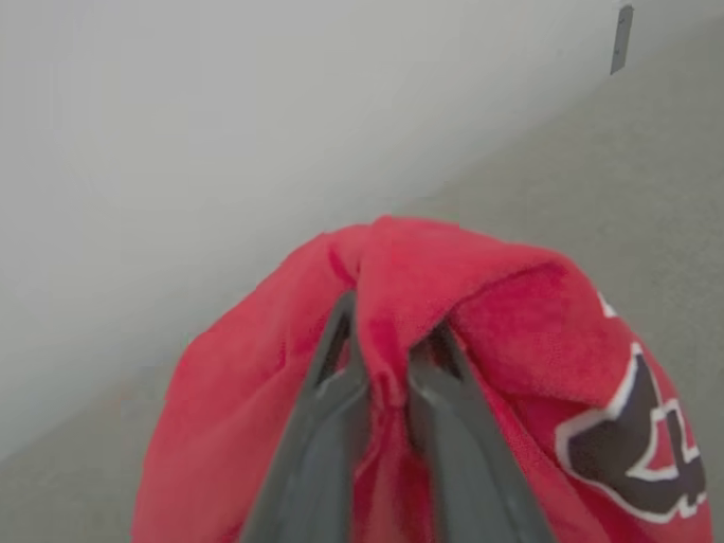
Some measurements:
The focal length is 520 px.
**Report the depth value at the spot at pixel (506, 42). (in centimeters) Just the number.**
57.9

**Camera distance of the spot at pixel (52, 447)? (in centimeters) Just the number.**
44.2

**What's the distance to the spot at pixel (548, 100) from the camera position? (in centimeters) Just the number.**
68.8

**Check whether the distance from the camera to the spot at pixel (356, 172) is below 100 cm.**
Yep

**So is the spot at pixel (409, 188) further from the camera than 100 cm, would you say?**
Nope

